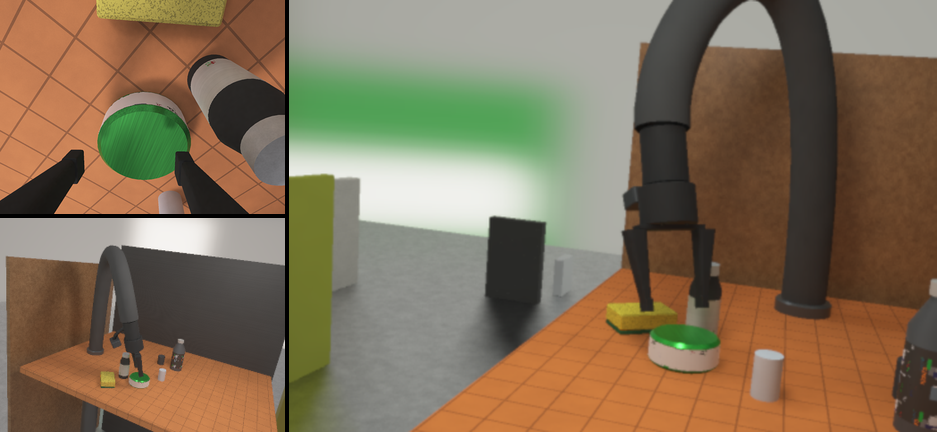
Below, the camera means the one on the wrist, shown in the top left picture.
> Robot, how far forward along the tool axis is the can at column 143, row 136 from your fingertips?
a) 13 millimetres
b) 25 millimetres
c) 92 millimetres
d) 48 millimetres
b) 25 millimetres
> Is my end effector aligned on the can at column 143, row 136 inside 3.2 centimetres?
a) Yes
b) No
a) Yes
